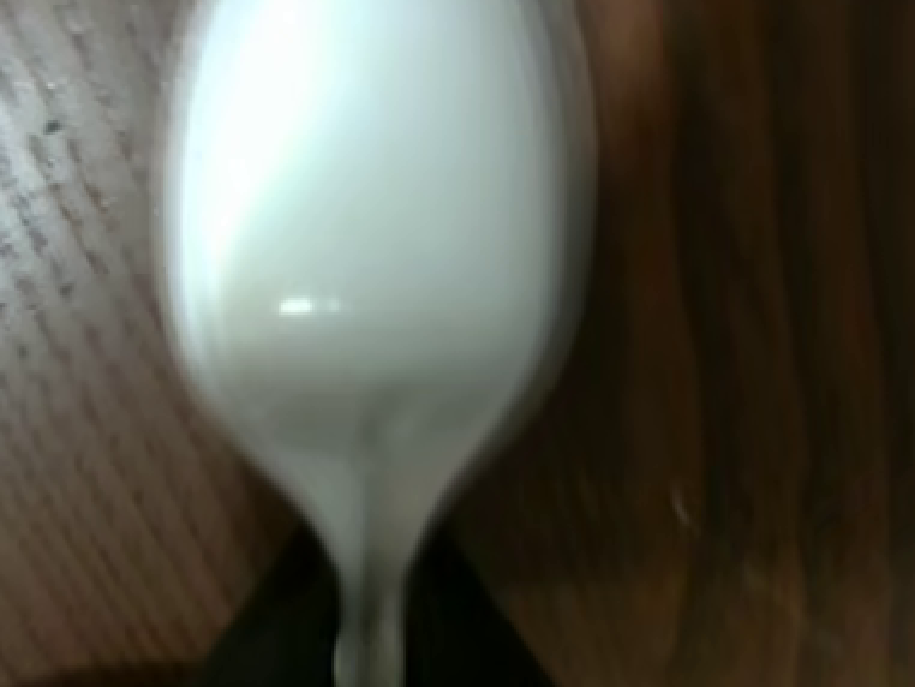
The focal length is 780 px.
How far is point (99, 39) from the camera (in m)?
0.073
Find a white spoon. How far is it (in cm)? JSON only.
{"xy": [380, 183], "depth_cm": 7.6}
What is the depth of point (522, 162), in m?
0.077
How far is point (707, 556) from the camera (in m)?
0.099
